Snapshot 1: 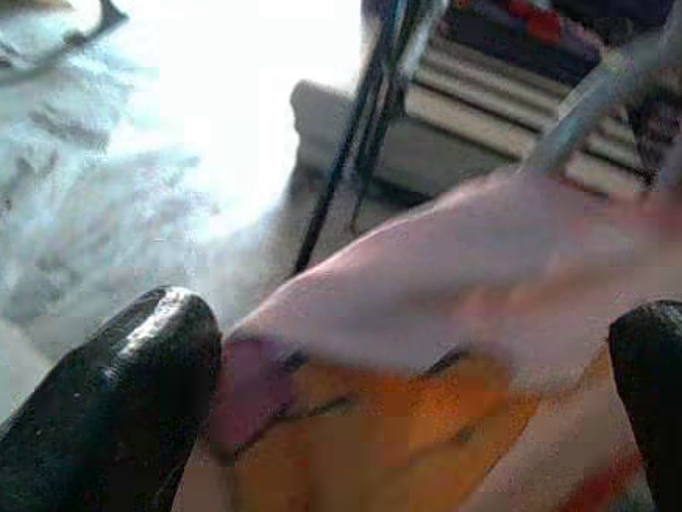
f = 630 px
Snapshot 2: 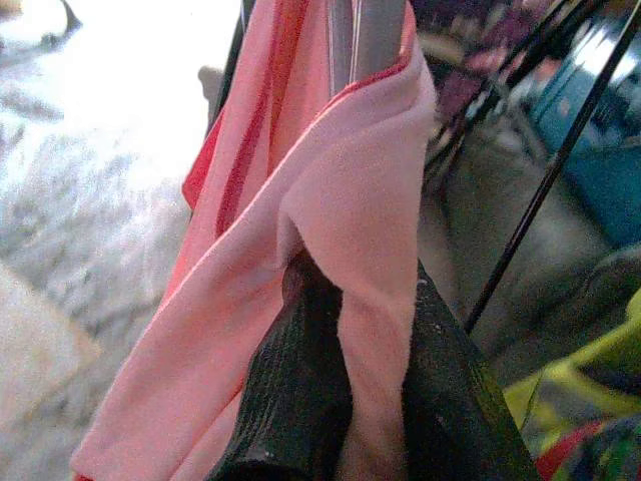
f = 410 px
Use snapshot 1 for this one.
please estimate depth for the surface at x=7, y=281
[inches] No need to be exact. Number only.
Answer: 37
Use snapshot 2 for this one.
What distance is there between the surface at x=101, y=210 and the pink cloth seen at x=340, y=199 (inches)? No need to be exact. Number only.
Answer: 40
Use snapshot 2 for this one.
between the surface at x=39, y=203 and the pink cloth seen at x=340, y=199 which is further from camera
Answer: surface at x=39, y=203
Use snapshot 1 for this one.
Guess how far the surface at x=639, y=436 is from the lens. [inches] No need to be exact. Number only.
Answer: 4
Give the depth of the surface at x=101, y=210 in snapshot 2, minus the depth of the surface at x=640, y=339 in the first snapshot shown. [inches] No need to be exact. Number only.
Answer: 33
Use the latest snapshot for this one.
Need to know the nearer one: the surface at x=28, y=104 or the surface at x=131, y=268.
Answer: surface at x=131, y=268
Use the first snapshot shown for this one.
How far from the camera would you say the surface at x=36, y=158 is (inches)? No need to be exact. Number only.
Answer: 46
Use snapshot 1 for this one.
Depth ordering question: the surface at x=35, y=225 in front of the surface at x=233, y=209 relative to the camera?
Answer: yes
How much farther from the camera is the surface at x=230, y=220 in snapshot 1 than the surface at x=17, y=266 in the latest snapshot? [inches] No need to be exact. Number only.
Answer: 16
